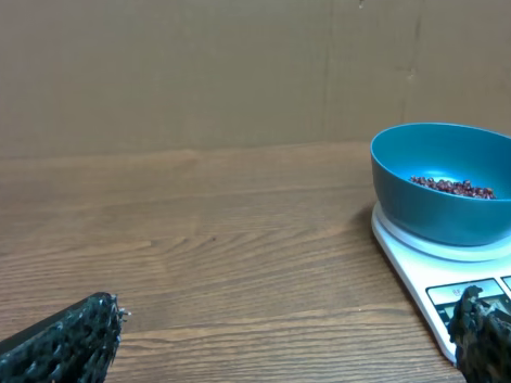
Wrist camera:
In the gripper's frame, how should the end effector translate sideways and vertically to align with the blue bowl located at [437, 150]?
Right: 6.8 in, down: 2.7 in.
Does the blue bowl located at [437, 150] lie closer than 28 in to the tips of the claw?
Yes.
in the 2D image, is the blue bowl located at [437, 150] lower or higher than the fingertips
Higher.
